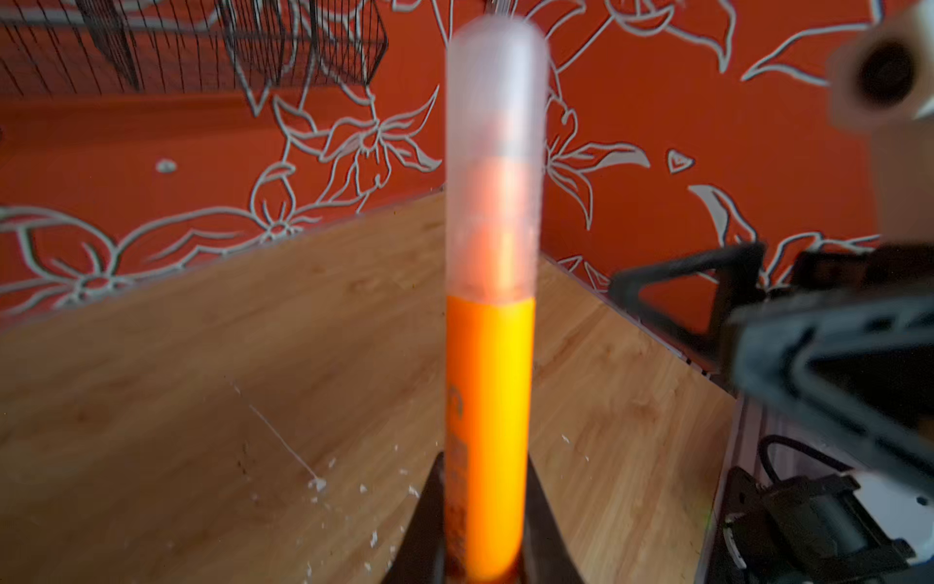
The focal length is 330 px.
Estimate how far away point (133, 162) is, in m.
0.402
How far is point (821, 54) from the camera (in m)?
0.417
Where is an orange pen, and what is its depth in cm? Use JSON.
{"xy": [497, 53], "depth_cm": 4.2}
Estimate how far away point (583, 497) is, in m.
0.391
